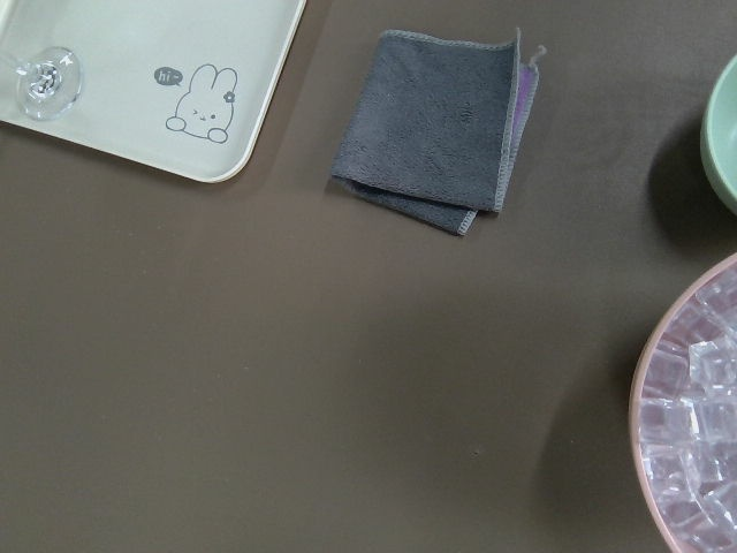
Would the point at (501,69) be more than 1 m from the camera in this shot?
no

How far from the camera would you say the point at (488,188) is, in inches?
14.6 in

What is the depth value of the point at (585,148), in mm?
370 mm

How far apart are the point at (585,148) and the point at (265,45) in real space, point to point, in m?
0.264 m

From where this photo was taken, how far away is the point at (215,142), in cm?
43.4 cm

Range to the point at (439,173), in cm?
38.0 cm

